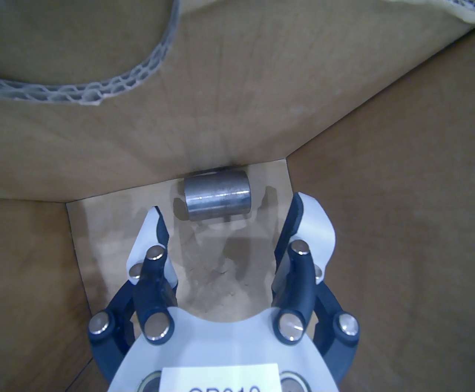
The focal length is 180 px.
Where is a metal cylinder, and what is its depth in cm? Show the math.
Location: (217, 198)
Endpoints: (185, 198), (250, 188)
Size in pixels = √((250 − 185)² + (198 − 188)²) = 66 px
True size ≈ 5.2 cm
Distance = focal length × true size ÷ size in pixels = 180 × 5.2 ÷ 66 = 14.2 cm
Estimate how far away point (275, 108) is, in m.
0.077
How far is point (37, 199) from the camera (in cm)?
12.8
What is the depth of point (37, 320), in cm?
11.2
